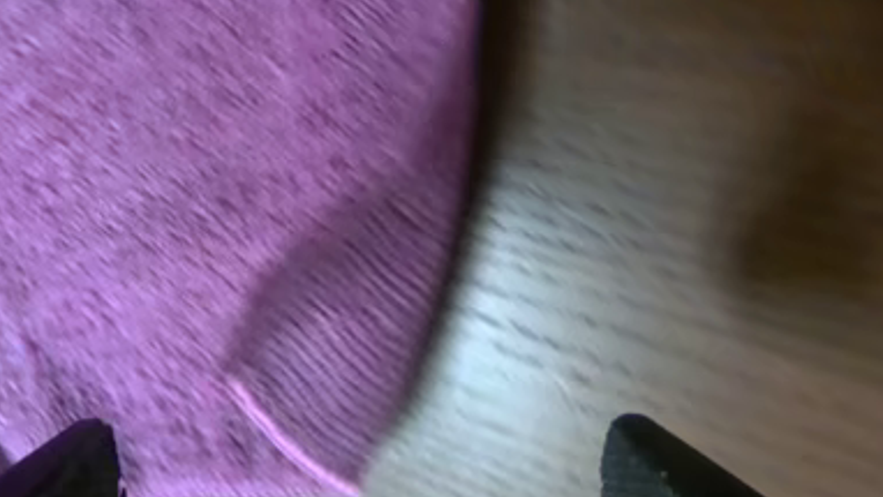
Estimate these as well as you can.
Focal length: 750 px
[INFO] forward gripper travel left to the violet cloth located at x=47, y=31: 0.078 m
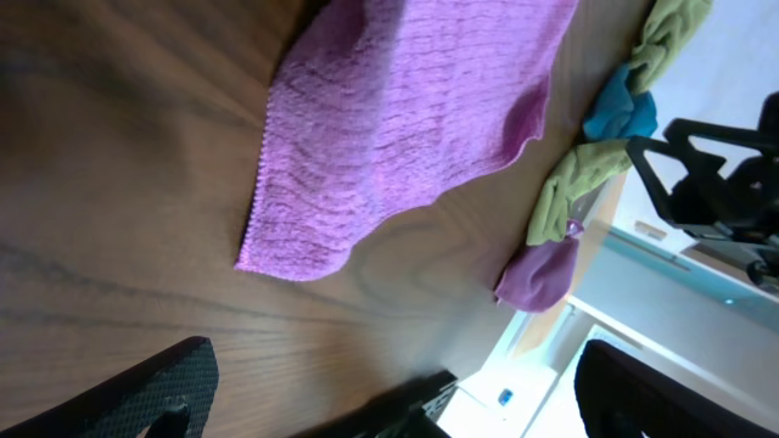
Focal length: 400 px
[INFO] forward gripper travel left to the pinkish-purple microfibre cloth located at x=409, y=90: 0.142 m
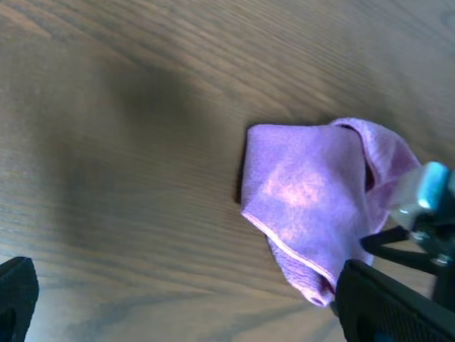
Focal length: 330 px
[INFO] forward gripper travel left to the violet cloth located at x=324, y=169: 0.199 m
